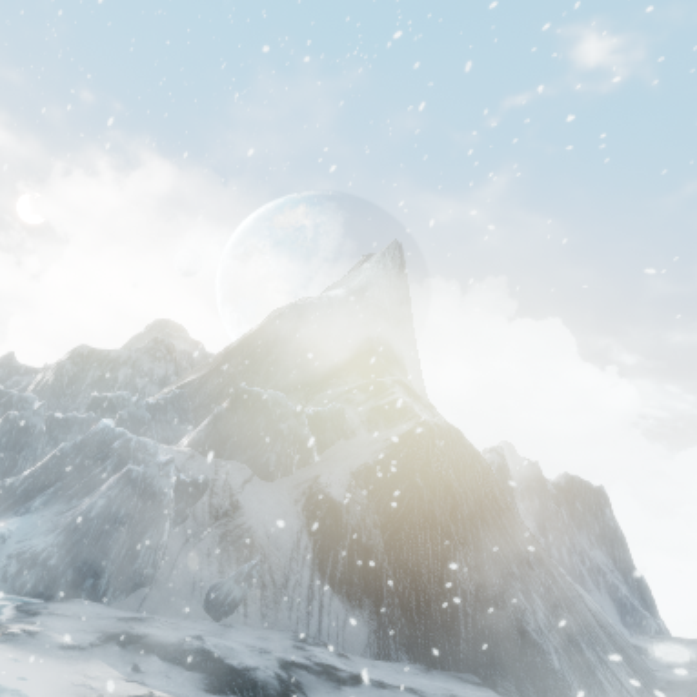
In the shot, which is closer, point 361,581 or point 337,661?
point 337,661

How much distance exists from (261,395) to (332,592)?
11.3 metres

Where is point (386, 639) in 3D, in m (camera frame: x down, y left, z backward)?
(10.08, -1.16, -20.73)

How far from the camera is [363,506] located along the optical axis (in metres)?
25.6

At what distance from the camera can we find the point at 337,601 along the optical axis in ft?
69.7

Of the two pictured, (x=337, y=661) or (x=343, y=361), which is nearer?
(x=337, y=661)

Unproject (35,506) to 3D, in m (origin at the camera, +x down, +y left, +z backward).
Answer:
(5.65, 11.01, -19.27)

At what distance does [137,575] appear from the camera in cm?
1885

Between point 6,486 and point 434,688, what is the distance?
15881 millimetres

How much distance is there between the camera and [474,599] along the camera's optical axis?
76.3 ft

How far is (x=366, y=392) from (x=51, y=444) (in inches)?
768

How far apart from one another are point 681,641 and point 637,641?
5791 millimetres

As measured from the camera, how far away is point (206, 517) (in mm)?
23067

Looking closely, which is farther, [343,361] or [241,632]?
[343,361]

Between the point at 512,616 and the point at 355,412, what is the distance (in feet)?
48.3

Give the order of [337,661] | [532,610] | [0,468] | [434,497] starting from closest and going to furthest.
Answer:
[337,661] → [532,610] → [434,497] → [0,468]

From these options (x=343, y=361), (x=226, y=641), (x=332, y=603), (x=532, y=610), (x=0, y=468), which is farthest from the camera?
(x=343, y=361)

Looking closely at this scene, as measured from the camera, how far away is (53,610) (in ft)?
47.6

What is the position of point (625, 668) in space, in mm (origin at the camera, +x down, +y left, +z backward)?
(12952, -10861, -25661)

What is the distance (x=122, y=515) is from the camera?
64.2 feet

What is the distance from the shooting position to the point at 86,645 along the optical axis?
1231 centimetres

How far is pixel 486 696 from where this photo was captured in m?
19.2

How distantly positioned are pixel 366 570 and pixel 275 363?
84.7 feet
